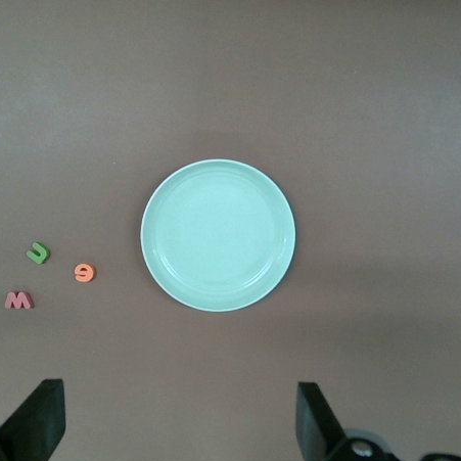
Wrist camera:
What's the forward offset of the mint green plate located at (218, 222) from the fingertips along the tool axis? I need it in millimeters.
370 mm.
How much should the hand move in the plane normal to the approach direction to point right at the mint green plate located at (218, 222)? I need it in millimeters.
Right by 25 mm and up by 50 mm.
